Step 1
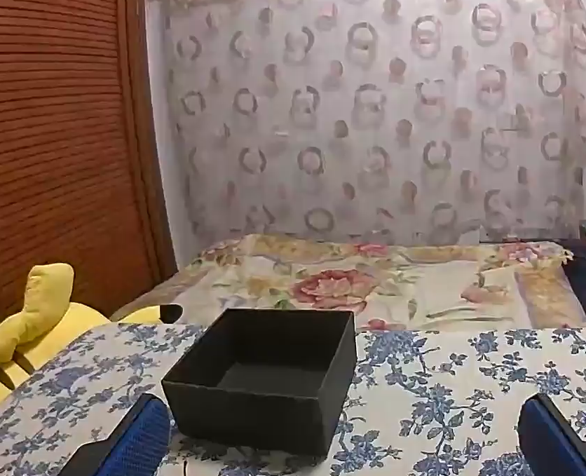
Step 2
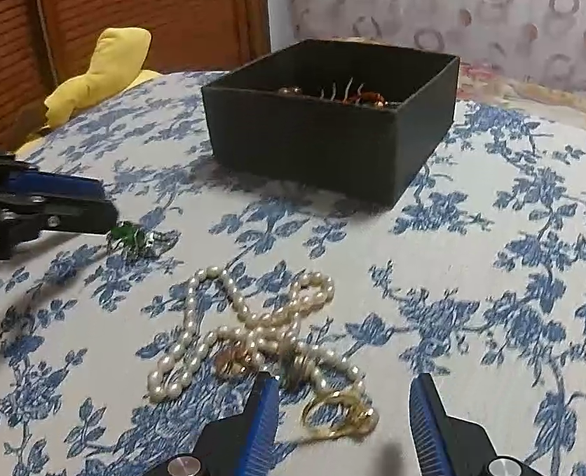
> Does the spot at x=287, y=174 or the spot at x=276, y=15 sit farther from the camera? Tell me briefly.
The spot at x=276, y=15 lies farther out.
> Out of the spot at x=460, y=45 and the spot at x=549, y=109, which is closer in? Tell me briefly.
The nearer one is the spot at x=549, y=109.
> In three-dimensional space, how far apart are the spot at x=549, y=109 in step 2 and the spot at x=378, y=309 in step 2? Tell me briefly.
Around 1.2 meters, point to point.
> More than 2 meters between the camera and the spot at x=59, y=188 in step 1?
No
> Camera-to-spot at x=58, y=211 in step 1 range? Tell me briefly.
It's roughly 1.1 meters from the lens.
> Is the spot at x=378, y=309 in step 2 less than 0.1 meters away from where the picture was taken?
No
